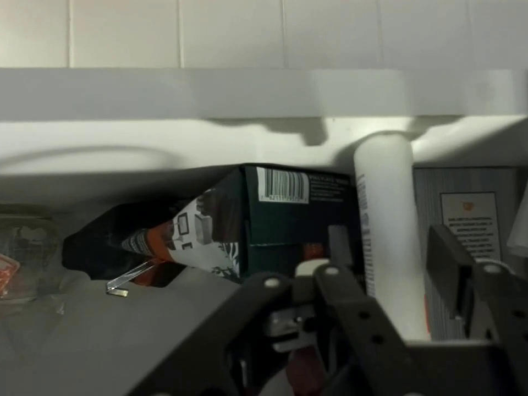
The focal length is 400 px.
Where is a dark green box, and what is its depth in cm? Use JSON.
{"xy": [286, 220], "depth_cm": 22.9}
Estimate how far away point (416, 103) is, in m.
0.152
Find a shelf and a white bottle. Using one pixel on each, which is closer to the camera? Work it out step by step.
Shelf: pixel (127, 135), depth ≈ 15.3 cm
White bottle: pixel (388, 209), depth ≈ 19.9 cm
Compare the depths: 15.3 < 19.9
Closer to the camera: shelf
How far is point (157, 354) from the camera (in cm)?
40.7
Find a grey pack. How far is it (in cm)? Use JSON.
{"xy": [471, 220], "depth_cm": 26.5}
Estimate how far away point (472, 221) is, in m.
0.265
